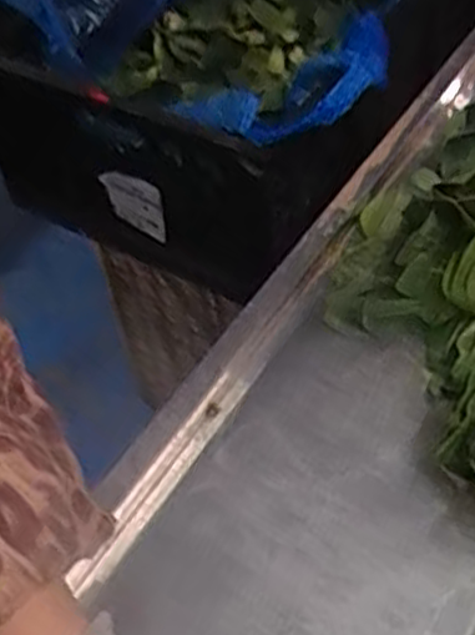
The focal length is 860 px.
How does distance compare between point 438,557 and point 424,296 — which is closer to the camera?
point 438,557

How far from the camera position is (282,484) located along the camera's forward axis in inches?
20.05

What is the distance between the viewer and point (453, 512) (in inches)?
19.08

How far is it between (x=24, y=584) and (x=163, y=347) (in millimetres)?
966

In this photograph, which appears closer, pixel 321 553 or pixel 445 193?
pixel 321 553

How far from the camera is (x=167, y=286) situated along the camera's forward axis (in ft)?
3.99

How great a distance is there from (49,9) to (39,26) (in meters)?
0.02

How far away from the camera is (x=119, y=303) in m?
1.32

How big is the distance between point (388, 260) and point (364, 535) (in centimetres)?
16.6

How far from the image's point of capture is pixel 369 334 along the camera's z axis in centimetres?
56.5

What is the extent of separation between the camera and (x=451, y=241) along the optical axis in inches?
20.11

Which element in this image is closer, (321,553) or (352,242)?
(321,553)

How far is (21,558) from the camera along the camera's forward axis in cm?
36.4

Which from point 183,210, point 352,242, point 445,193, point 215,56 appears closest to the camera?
point 445,193

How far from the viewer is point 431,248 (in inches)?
20.19

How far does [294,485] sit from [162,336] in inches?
32.06

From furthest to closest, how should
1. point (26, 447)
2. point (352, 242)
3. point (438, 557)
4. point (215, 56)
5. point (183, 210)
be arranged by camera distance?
point (215, 56)
point (183, 210)
point (352, 242)
point (438, 557)
point (26, 447)

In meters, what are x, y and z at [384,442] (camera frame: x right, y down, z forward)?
(0.088, 0.074, 0.517)

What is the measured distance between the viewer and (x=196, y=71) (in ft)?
3.05

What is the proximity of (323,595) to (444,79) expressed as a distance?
1.375ft

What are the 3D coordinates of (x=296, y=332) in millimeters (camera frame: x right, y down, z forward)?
(40, 10, 587)

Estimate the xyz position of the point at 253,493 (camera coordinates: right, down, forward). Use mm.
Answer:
(10, 101, 507)

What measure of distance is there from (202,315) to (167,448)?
696mm
